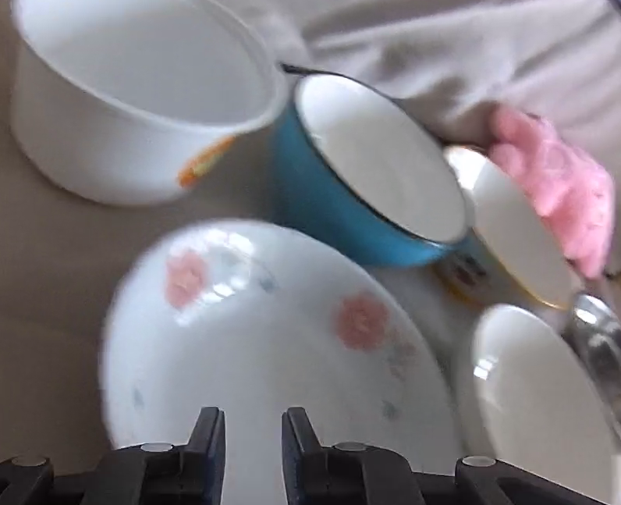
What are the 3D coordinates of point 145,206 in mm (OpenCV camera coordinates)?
(-88, -25, 305)

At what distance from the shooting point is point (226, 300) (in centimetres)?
27.9

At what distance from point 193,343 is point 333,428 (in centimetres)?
8.4

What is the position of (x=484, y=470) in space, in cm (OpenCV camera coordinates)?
(3.0, 3.7, 9.2)

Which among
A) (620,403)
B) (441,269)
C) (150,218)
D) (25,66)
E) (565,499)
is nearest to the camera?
(565,499)

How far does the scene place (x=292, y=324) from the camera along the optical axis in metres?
0.301

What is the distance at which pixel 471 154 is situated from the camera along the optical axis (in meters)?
0.470

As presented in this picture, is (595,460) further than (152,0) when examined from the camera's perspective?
Yes

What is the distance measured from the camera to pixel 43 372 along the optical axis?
0.220 m

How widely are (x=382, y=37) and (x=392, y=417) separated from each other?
1.253ft

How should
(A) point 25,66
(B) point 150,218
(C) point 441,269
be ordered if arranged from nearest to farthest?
(A) point 25,66 → (B) point 150,218 → (C) point 441,269

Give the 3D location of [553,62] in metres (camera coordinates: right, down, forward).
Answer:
(0.288, -0.223, 0.618)

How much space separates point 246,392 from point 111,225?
10.8 cm

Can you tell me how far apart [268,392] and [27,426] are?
11.5 centimetres

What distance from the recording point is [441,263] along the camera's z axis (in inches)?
17.33

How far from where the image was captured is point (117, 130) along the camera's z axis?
232 mm

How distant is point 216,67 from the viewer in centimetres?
32.2

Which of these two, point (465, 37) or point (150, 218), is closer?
point (150, 218)

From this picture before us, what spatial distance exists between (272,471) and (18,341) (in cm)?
12.6

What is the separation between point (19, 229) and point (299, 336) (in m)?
0.151

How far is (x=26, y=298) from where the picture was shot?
235 millimetres

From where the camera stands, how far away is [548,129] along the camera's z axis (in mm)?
644

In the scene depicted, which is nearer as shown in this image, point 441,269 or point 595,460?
point 595,460
